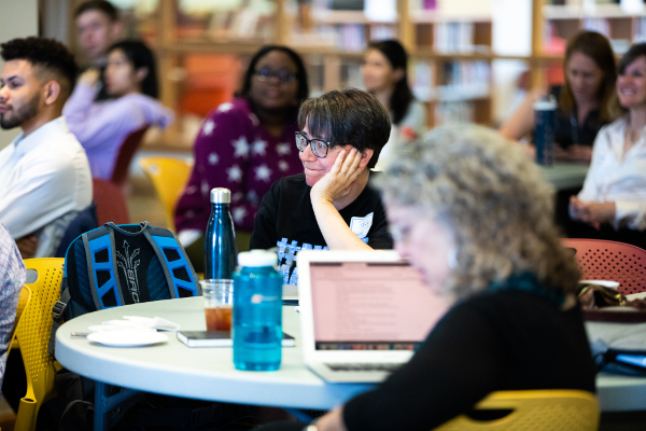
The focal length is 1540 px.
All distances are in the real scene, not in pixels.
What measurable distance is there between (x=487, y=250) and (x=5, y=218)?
12.4ft

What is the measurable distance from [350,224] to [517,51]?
10.8m

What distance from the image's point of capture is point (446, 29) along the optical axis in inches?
595

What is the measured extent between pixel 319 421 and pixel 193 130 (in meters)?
14.0

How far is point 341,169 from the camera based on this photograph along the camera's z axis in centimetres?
402

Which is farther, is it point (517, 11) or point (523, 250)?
point (517, 11)

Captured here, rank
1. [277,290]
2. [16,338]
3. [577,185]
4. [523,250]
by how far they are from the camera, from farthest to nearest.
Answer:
1. [577,185]
2. [16,338]
3. [277,290]
4. [523,250]

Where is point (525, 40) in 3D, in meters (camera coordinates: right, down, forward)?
(1.93, -1.66, 14.60)

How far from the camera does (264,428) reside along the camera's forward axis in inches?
109

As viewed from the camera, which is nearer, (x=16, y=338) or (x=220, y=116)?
(x=16, y=338)

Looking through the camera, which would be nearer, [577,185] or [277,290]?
[277,290]

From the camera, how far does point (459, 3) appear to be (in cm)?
1522

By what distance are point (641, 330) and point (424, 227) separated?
0.73m

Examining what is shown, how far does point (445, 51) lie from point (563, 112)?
700 cm

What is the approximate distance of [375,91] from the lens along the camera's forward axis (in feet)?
31.3

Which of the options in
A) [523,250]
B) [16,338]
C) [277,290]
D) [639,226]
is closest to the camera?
[523,250]

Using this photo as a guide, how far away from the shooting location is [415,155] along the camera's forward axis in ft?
7.53

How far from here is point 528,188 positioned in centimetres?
217

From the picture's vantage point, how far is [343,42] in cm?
1559

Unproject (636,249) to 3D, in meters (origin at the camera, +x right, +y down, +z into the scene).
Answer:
(0.90, 0.10, 4.43)

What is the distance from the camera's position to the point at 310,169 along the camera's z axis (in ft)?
13.7

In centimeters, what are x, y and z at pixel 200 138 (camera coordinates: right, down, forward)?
(-59, -37, 740)

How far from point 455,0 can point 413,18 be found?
50 cm
